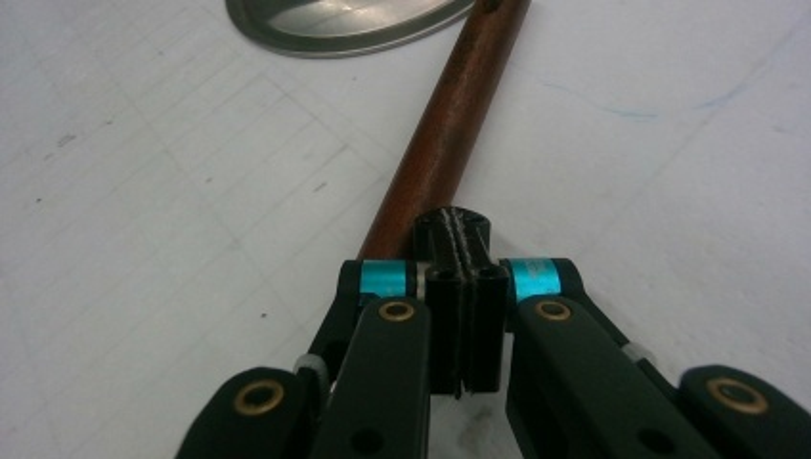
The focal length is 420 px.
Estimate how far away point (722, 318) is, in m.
0.093
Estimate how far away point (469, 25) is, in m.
0.131
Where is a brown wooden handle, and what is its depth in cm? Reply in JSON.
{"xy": [427, 178], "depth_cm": 9.3}
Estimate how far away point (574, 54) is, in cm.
13.7
